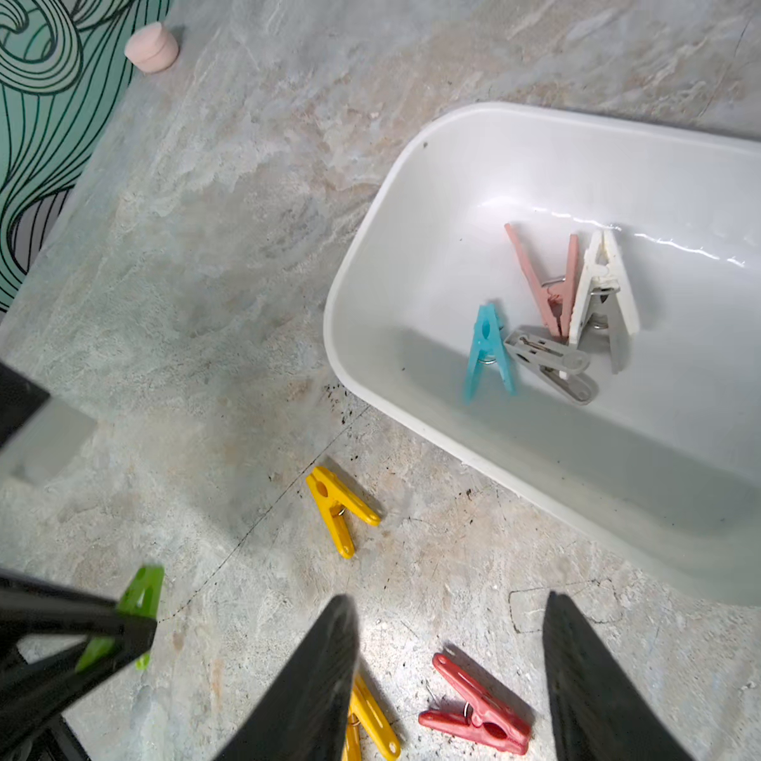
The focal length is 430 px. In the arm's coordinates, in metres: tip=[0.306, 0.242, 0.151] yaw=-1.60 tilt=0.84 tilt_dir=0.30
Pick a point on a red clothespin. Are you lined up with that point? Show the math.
Red clothespin: at (479, 714)
Spot straight below the gripper: (535, 568)
Gap right in the image: about -0.029 m
Gap up in the image: about -0.062 m
Image right, in the arm's axes = (cos(yaw), sin(yaw)) = (cos(-1.60), sin(-1.60)) = (-0.029, -1.000)
Image up, in the arm's axes = (-sin(yaw), cos(yaw)) = (1.000, -0.029)
Move = gap right * image right + gap up * image up = -0.029 * (-0.029, -1.000) + (-0.062) * (1.000, -0.029) = (-0.061, 0.031) m
New position = tip + move = (0.306, 0.242) + (-0.061, 0.031) = (0.245, 0.273) m
Distance to move = sqrt((-0.061)^2 + 0.031^2) = 0.068 m
Lined up (within 0.02 m)? 0.068 >= 0.02, so no
